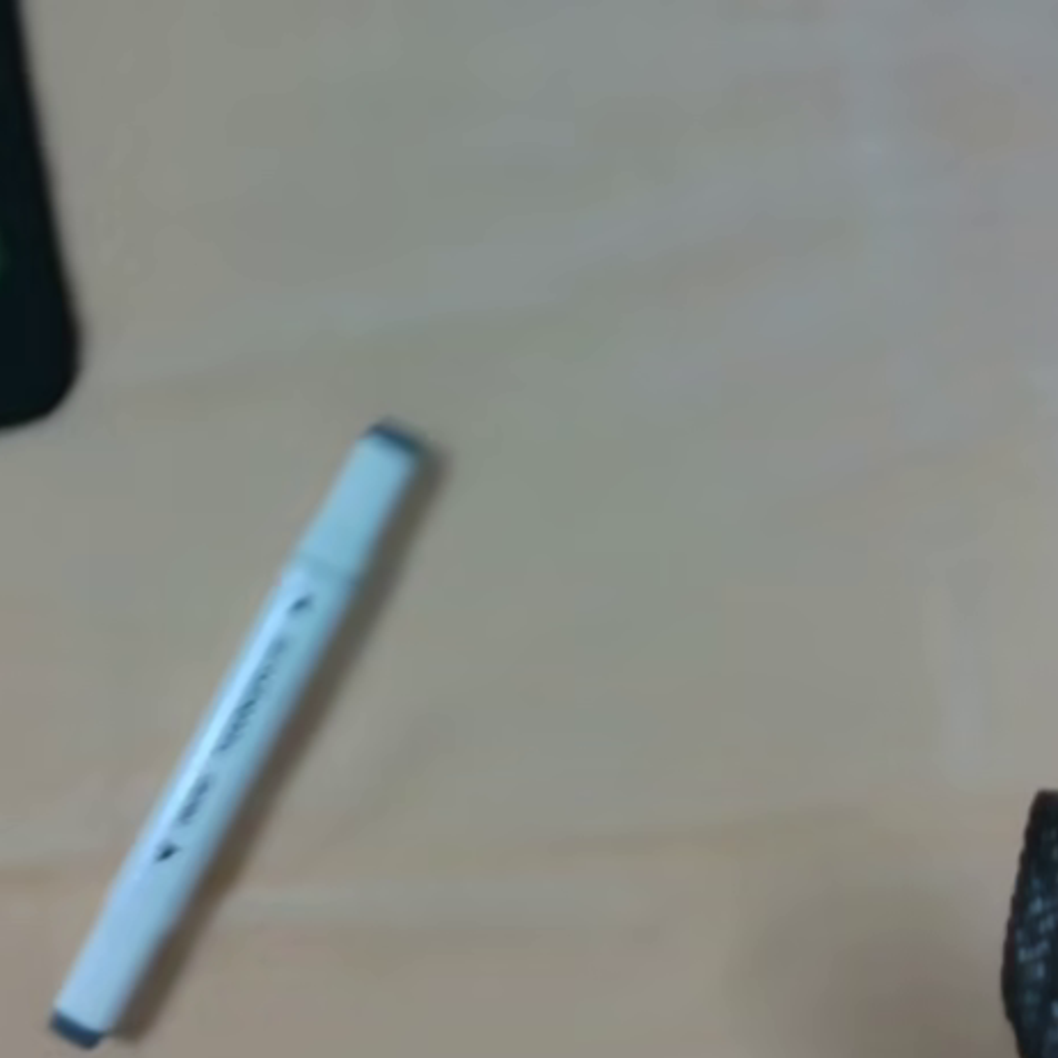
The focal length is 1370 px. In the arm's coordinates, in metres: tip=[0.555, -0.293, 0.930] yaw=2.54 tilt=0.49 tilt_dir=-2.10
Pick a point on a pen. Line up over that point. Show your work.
Pen: at (246, 736)
Spot straight below the gripper: (478, 772)
Error right in the image ≈ -0.050 m
Error up in the image ≈ 0.009 m
Image right, in the arm's axes = (cos(yaw), sin(yaw)) = (cos(2.54), sin(2.54)) = (-0.824, 0.566)
Image up, in the arm's axes = (-sin(yaw), cos(yaw)) = (-0.566, -0.824)
Move = error right × image right + error up × image up = -0.050 × (-0.824, 0.566) + 0.009 × (-0.566, -0.824) = (0.036, -0.036) m
Target = tip + move = (0.555, -0.293) + (0.036, -0.036) = (0.591, -0.329) m
Distance to move = √(0.036² + (-0.036)²) = 0.051 m
Lined up before moving (within 0.02 m)? 0.051 ≥ 0.02, so no
